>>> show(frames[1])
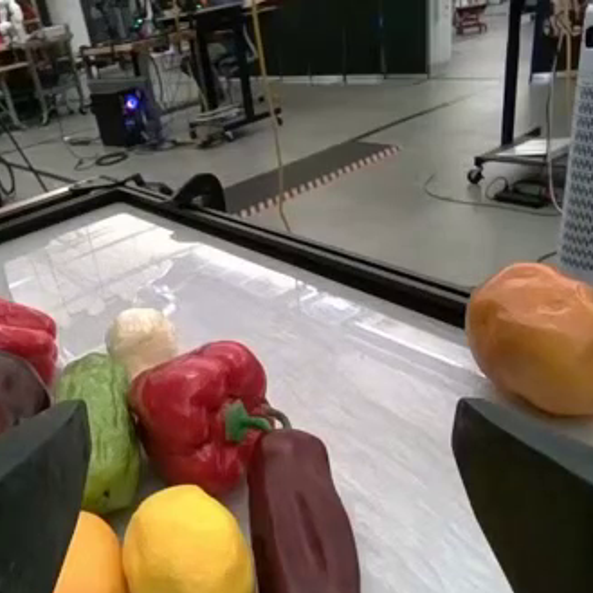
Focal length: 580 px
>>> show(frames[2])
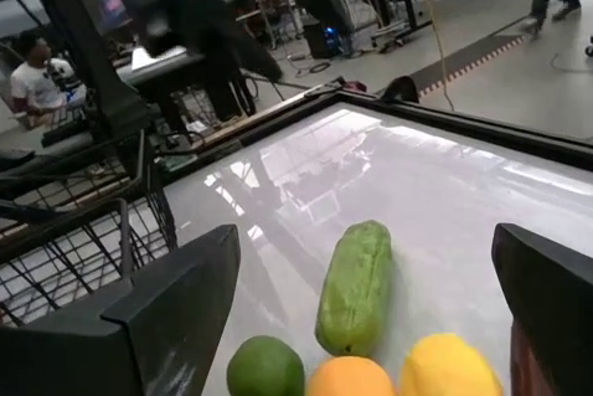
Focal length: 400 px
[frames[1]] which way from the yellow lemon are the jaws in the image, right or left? right
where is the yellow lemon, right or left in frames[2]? right
